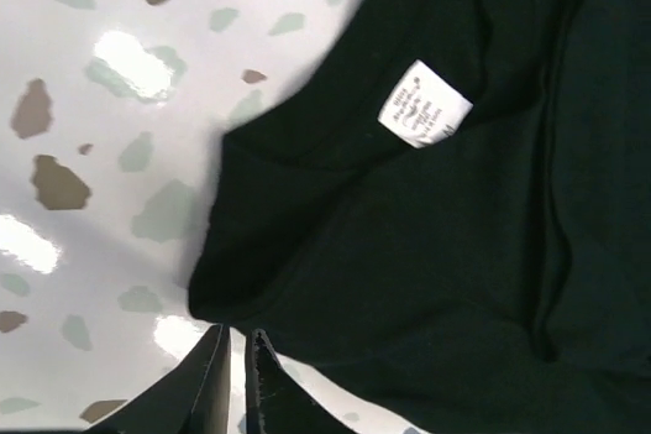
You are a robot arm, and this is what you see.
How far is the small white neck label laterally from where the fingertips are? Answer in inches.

For the small white neck label: 3.0 inches right.

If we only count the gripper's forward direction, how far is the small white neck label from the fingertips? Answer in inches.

About 3.9 inches along the axis.

